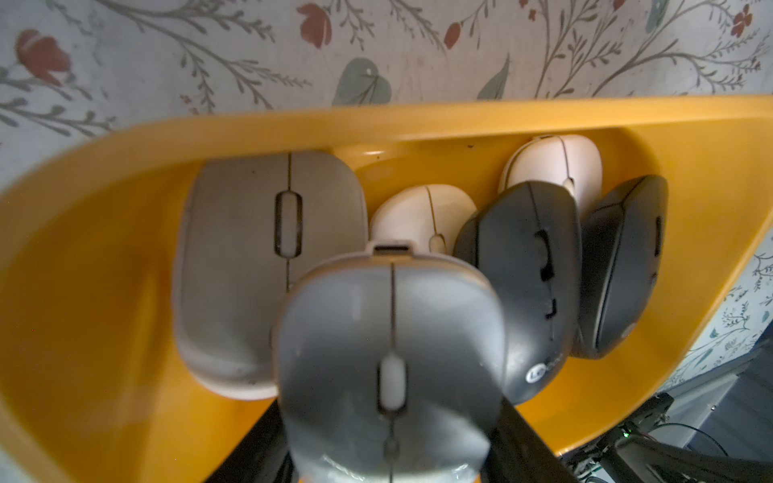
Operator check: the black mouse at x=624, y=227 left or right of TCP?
Right.
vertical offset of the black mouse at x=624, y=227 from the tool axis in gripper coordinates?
Up by 4.4 cm.
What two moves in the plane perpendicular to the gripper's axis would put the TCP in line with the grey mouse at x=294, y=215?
Left by 2.7 cm / up by 5.8 cm.
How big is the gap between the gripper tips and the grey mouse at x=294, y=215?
6.5 cm.
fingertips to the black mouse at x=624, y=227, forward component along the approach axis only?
3.6 cm.
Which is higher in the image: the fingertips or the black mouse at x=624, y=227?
The black mouse at x=624, y=227.
